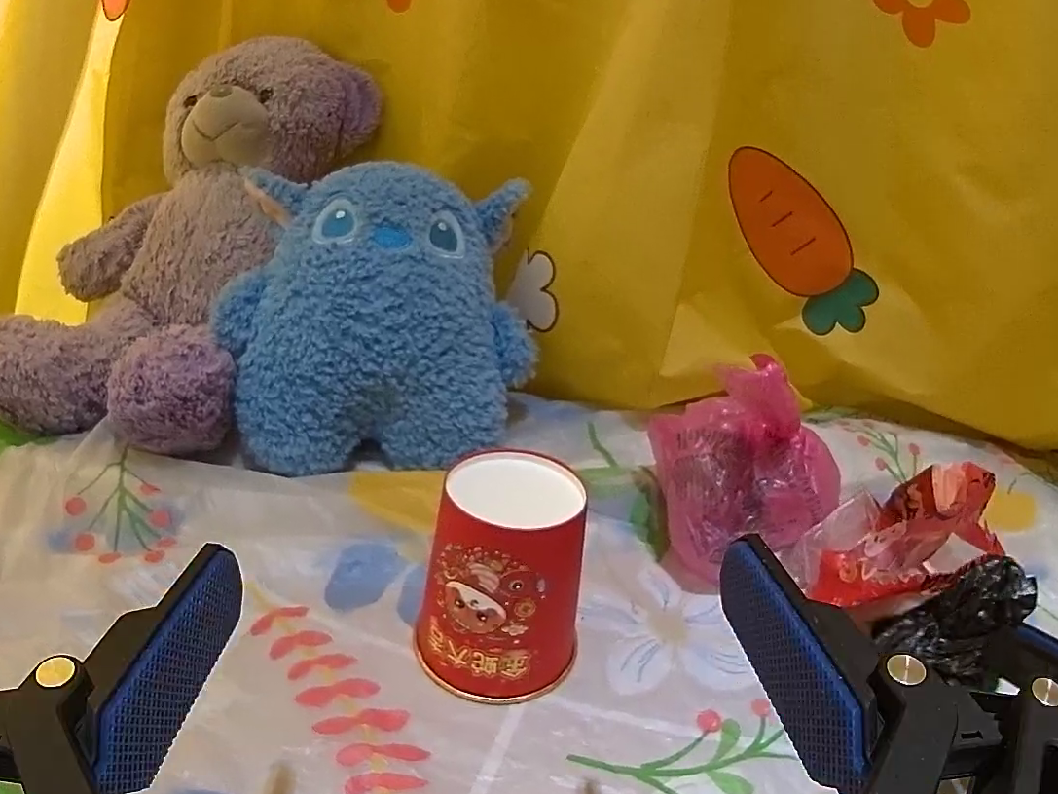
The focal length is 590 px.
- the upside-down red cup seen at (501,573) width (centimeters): 5.7
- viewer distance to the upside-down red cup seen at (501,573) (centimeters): 19.3
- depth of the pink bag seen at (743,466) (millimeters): 266
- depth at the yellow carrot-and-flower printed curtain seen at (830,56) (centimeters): 33.3
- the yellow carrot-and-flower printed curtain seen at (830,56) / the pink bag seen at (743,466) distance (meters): 0.318
